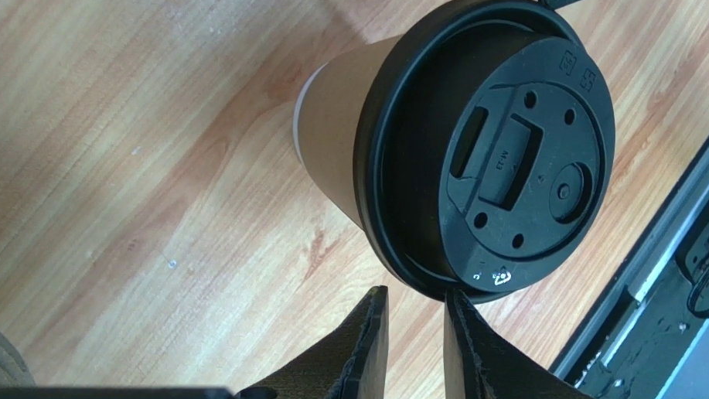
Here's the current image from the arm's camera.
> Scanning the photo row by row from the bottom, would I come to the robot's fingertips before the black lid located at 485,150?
Yes
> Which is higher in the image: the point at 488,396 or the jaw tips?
The jaw tips
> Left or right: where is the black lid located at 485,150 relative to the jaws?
Right
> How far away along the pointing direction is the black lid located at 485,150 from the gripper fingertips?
0.018 m
